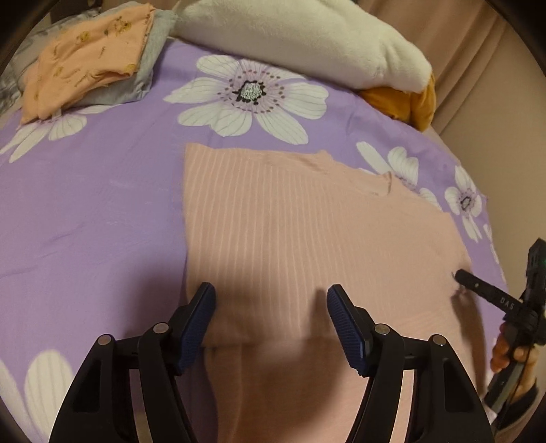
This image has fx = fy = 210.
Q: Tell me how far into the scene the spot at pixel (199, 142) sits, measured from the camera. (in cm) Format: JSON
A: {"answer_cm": 18.8}
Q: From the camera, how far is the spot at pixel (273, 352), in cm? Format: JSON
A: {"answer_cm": 10.9}
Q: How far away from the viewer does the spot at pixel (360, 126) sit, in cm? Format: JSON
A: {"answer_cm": 30.0}
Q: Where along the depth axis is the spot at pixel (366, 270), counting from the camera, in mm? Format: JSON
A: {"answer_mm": 168}
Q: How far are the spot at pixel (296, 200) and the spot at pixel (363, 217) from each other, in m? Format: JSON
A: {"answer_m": 0.079}
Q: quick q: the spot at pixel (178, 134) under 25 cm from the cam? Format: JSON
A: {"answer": true}
